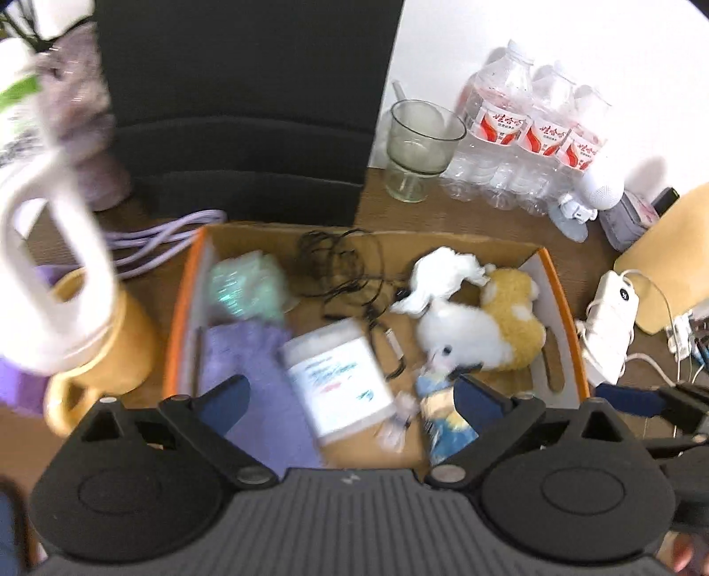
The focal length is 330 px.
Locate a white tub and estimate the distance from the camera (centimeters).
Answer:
[341, 377], 23.9 centimeters

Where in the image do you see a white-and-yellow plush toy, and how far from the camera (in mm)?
[488,332], 266 mm

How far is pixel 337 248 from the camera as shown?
11.37 inches

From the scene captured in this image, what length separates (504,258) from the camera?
1.024ft

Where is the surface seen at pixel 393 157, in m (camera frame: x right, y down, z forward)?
(0.045, -0.157, 0.349)

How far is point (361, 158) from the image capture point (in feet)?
0.93

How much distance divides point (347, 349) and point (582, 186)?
0.39 meters

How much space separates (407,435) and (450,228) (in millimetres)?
251

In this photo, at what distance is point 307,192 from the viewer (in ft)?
1.05

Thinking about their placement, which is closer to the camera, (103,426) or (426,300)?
(103,426)

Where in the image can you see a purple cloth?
(257, 381)

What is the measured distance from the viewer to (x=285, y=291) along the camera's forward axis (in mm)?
278

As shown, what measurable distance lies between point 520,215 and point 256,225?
361 mm

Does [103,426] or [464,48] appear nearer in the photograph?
[103,426]

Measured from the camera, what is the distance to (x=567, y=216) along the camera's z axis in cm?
41.9

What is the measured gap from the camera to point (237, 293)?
0.25m

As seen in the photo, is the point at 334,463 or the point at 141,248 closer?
the point at 334,463

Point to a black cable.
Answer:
(346, 266)

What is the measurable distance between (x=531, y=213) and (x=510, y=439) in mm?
452

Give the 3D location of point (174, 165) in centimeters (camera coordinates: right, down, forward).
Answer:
(-18.0, -13.3, 28.2)

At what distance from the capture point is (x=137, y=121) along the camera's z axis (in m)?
0.23
